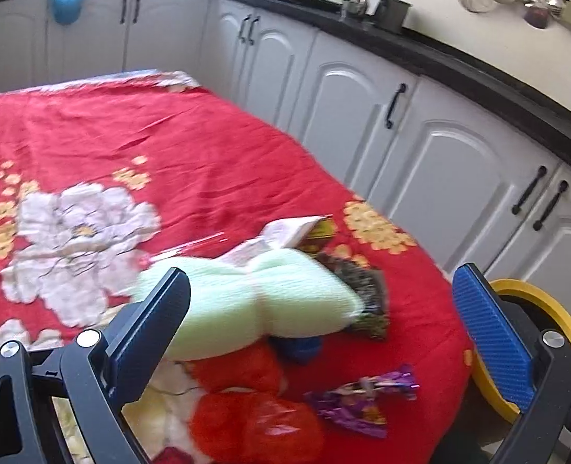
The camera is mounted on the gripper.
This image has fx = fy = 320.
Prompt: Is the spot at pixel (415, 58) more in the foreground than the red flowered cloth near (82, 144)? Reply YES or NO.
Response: NO.

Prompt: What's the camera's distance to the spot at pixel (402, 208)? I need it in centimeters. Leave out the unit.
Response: 82.9

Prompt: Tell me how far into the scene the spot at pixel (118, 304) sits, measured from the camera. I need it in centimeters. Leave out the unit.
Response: 22.6

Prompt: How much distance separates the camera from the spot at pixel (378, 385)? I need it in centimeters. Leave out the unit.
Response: 20.3

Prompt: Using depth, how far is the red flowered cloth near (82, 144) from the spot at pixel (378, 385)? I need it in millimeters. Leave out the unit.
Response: 419

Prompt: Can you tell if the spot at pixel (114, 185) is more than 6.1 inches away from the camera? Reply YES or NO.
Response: YES.

